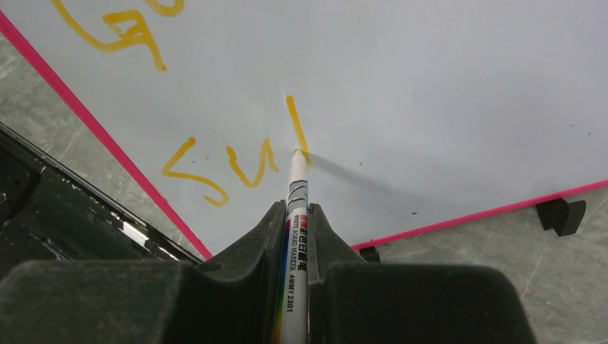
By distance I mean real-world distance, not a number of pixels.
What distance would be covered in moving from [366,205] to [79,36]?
18.3 cm

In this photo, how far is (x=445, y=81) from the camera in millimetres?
164

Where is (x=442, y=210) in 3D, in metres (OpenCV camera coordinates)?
(0.099, 0.029, 0.231)

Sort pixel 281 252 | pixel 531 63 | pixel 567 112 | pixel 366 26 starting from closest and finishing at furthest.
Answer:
pixel 281 252, pixel 366 26, pixel 531 63, pixel 567 112

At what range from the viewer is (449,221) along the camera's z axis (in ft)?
0.79

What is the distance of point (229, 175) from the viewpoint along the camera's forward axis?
19.2 cm

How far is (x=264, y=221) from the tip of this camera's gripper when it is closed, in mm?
39

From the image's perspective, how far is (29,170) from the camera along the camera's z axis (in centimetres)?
31.0

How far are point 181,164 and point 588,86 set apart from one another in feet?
0.78

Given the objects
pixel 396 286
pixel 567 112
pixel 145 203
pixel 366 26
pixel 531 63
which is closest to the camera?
pixel 396 286

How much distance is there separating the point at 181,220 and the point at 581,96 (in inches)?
10.20

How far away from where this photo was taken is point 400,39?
0.15 metres

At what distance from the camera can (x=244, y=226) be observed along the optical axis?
223 mm

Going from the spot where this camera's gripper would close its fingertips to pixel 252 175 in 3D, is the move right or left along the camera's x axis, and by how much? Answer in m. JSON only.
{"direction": "left", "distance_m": 0.030}

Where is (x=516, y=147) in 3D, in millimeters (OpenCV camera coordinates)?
(133, -15, 199)

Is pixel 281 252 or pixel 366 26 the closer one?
pixel 281 252

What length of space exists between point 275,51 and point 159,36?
51 mm

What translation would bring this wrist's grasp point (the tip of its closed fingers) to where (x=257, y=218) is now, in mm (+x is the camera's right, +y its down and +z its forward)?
(-31, 15, 69)

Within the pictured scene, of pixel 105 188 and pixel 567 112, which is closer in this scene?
pixel 567 112

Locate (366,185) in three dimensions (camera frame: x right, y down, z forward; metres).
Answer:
(0.038, 0.010, 0.208)

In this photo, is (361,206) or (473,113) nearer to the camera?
(473,113)

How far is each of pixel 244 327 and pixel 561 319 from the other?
298 mm

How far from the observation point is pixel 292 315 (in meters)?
0.09

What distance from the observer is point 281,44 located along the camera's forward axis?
143 mm

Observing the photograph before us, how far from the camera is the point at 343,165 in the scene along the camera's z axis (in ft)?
0.64

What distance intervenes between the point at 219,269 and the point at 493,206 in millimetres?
229

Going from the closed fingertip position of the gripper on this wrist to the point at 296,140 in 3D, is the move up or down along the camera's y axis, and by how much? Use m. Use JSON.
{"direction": "up", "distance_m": 0.036}
